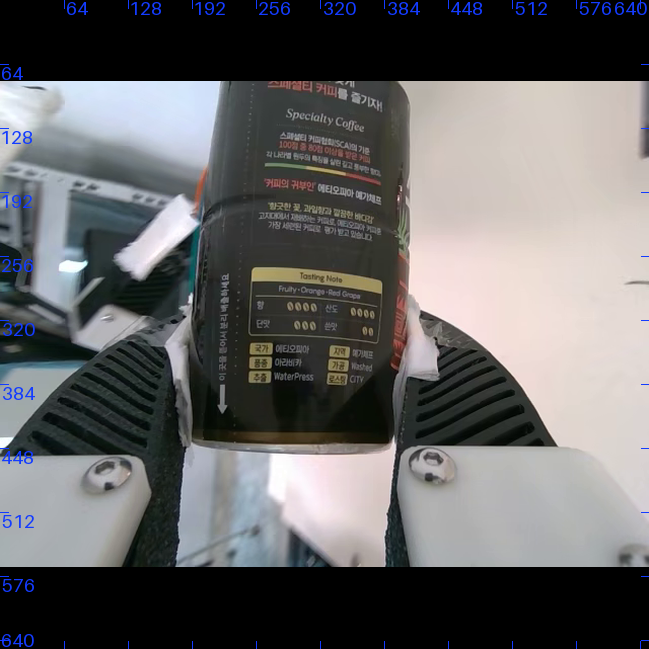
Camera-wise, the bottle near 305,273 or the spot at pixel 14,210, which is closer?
Between the spot at pixel 14,210 and the bottle near 305,273, the nearer to the camera turns out to be the bottle near 305,273.

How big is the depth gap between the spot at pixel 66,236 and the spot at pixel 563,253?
The offset in depth of the spot at pixel 66,236 relative to the spot at pixel 563,253 is 0.689 meters.

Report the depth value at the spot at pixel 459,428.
The distance between the lens and the spot at pixel 459,428 is 0.077 meters.

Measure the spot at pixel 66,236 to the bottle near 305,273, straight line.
The direct distance between the spot at pixel 66,236 and the bottle near 305,273 works out to 1.061 meters.

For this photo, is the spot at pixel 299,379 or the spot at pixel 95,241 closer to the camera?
Between the spot at pixel 299,379 and the spot at pixel 95,241, the one more in the foreground is the spot at pixel 299,379.

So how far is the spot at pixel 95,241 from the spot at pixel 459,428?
The real-world distance between the spot at pixel 95,241 and the spot at pixel 459,428 is approximately 1.184 meters.

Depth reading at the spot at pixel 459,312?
The spot at pixel 459,312 has a depth from the camera of 0.309 meters.

